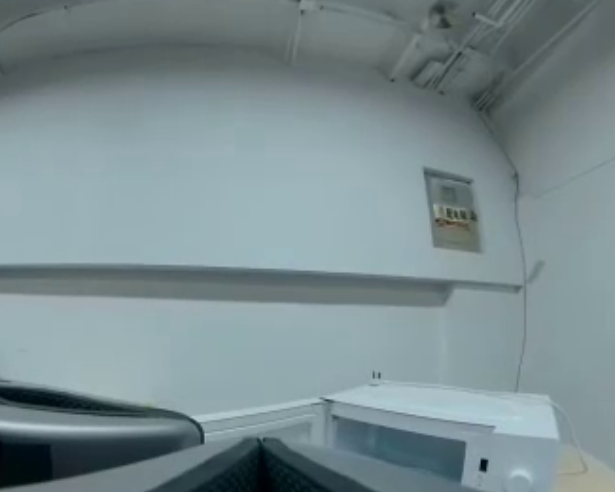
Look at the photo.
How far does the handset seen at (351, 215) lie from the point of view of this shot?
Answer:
I don't see the handset anywhere in the frame.
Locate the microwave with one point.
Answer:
(443, 426)
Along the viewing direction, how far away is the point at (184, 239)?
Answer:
Estimated at 1.34m.
